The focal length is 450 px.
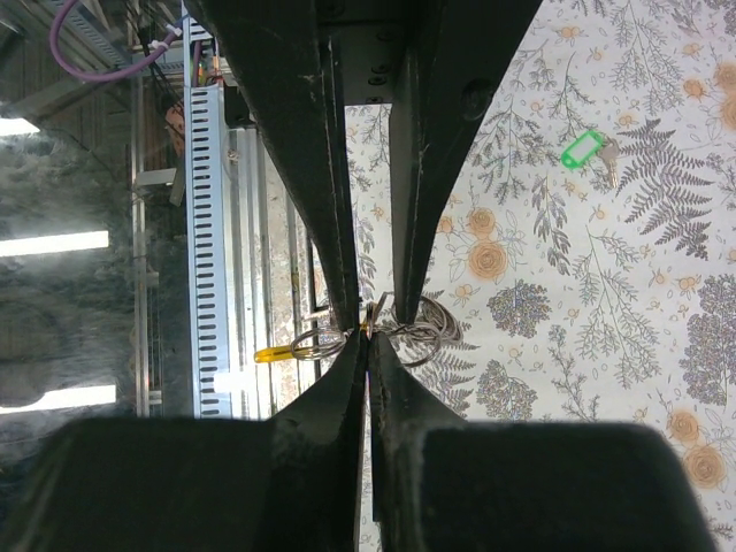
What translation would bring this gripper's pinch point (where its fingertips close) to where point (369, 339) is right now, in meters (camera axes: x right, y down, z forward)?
(0.000, -0.001, -0.016)

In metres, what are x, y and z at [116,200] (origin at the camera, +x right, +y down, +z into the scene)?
(-0.283, -0.089, 0.495)

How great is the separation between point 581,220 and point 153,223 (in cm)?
45.7

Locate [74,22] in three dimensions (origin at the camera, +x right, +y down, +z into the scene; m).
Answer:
(-0.349, -0.304, 0.522)

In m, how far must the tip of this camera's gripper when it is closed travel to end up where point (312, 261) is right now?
0.335

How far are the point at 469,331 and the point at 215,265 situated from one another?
276 mm

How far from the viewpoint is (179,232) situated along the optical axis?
0.487m

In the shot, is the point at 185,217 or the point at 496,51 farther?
the point at 185,217

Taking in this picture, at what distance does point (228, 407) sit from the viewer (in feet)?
1.519

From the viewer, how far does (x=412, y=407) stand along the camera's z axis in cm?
8.2

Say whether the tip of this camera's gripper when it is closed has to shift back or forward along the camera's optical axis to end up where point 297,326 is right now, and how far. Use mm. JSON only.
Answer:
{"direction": "forward", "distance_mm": 320}

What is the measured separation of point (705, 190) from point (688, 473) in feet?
0.936

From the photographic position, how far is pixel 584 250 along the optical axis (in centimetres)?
46.2

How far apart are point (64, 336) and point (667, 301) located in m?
0.633

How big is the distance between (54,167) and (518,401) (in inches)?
22.28

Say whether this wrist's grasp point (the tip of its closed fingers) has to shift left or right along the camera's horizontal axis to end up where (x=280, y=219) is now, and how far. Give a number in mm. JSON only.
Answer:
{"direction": "left", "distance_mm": 98}

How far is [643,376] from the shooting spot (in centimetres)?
44.5

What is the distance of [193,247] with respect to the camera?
484mm

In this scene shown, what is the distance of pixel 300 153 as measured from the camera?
10.7cm

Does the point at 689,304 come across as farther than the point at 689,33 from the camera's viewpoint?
No

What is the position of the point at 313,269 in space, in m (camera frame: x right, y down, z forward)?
(-0.062, -0.012, 0.475)

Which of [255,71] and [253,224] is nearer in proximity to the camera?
[255,71]

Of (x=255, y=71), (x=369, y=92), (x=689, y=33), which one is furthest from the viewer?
(x=689, y=33)

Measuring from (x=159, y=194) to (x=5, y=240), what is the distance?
18.2 centimetres

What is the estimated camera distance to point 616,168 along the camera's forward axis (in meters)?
0.469

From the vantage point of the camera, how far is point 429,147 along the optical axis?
4.36 inches

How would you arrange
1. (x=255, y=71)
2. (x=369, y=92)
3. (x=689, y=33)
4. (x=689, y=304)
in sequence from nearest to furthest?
(x=255, y=71)
(x=369, y=92)
(x=689, y=304)
(x=689, y=33)
